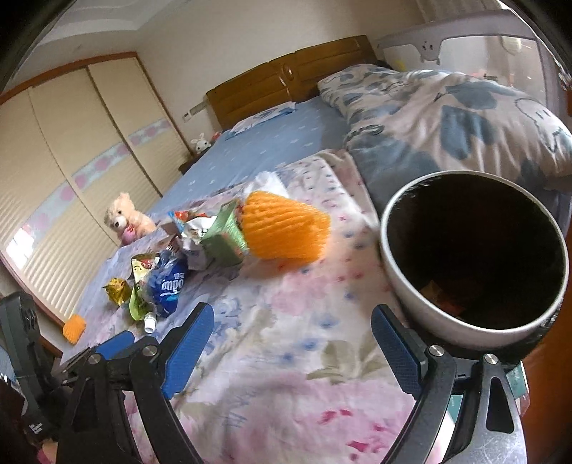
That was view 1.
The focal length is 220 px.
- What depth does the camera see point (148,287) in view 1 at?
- 0.230 m
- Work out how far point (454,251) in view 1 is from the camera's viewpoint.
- 0.226 m
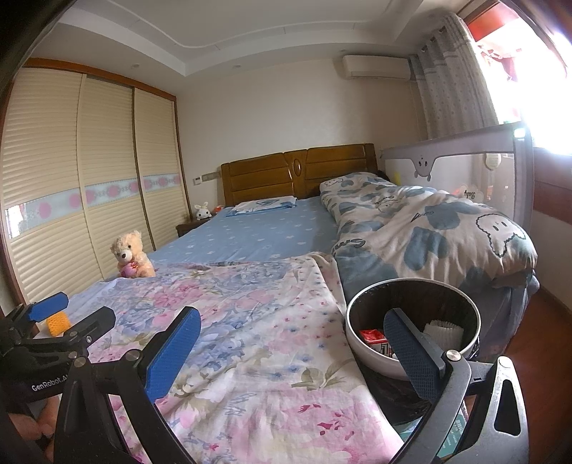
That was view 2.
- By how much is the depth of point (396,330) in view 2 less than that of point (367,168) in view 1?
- 0.222 m
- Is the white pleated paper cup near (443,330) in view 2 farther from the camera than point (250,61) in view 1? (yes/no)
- No
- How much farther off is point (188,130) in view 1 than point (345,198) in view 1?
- 1.913 m
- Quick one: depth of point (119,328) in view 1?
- 0.273 m
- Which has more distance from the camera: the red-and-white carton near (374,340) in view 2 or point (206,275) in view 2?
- Point (206,275) in view 2
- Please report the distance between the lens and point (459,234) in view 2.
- 0.402 m
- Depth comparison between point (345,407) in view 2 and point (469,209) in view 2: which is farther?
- Point (469,209) in view 2
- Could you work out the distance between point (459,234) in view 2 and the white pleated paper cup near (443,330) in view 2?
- 0.276 m
